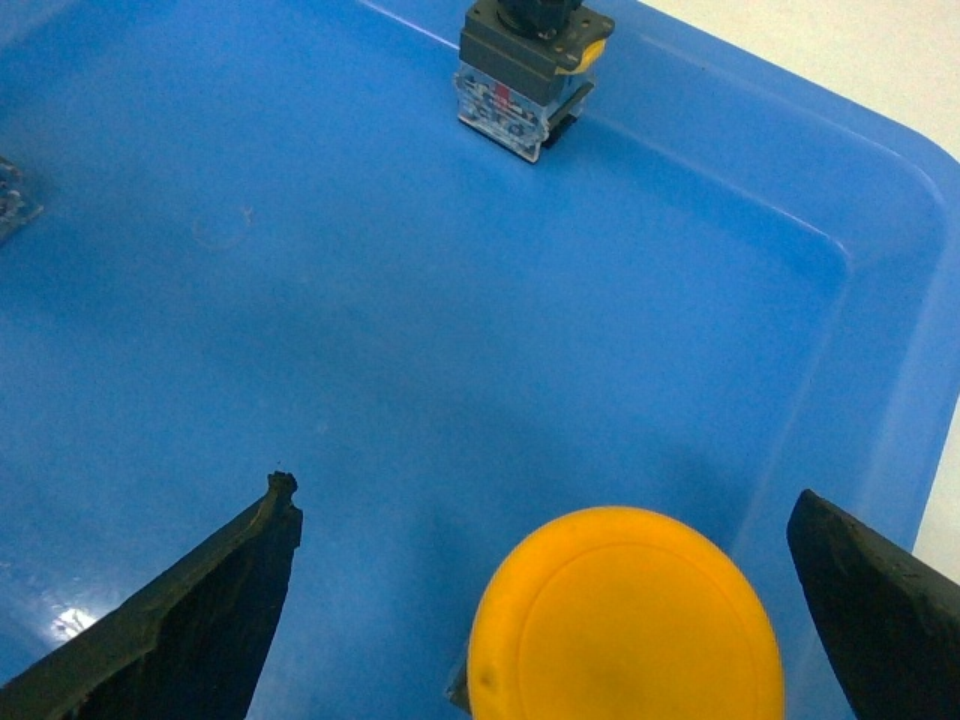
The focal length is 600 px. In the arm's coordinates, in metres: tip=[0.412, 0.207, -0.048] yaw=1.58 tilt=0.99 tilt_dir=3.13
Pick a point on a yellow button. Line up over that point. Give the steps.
Yellow button: pixel (624, 618)
Spot straight below the gripper: (516, 559)
Offset right in the picture ≈ 0.007 m
Offset up in the picture ≈ -0.019 m
Picture right, in the arm's axes = (cos(yaw), sin(yaw)) = (cos(1.58), sin(1.58)) = (-0.009, 1.000)
Picture up, in the arm's axes = (-sin(yaw), cos(yaw)) = (-1.000, -0.009)
Move = offset right * picture right + offset up * picture up = 0.007 * (-0.009, 1.000) + (-0.019) * (-1.000, -0.009) = (0.019, 0.007) m
Target = tip + move = (0.412, 0.207) + (0.019, 0.007) = (0.431, 0.214) m
Length of the move = sqrt(0.019^2 + 0.007^2) = 0.02025 m
Lined up to begin with (within 0.02 m)? 0.02025 >= 0.02, so no
